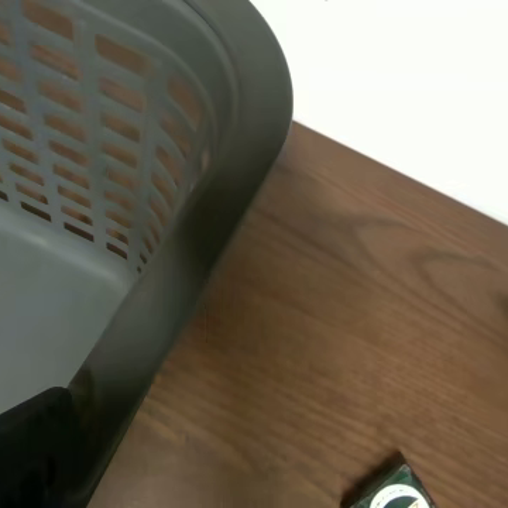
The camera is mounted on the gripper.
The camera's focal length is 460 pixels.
how much to nudge the hand left or right for the grey basket seen at [47, 120]
A. right 14.0 centimetres
B. left 14.0 centimetres
B. left 14.0 centimetres
how far up or down should you move the gripper, in its own frame, to line up on the grey basket seen at [47, 120]?
A. up 2.6 centimetres
B. down 2.6 centimetres
A. up 2.6 centimetres
How far into the scene is the grey basket seen at [47, 120], counting from the camera?
A. 26.3 centimetres
B. 46.5 centimetres
C. 82.3 centimetres
A. 26.3 centimetres
